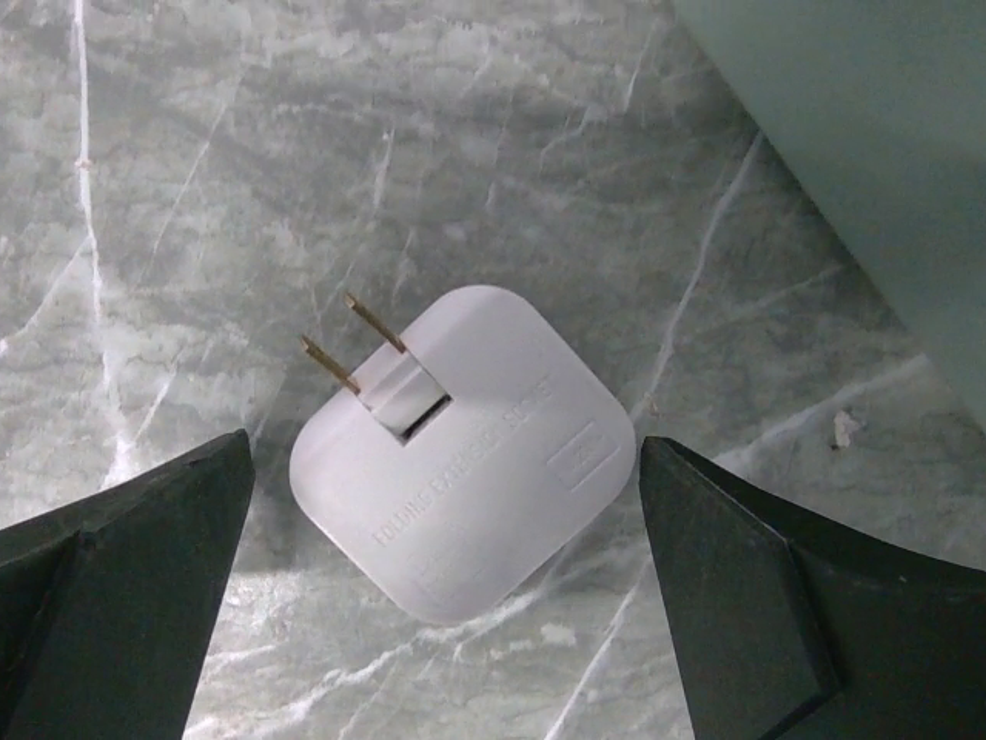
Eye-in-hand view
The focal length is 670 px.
Which horizontal direction in the frame leads the pale lidded box located at (934, 185) to the plug? -> left
Hey, is the prongs at most 0.08 m away from the gripper's fingertips if you measure in a straight line? True or false? -> true
For the pale lidded box located at (934, 185) to reach the plug, which vertical direction in the image does it need to move? -> down
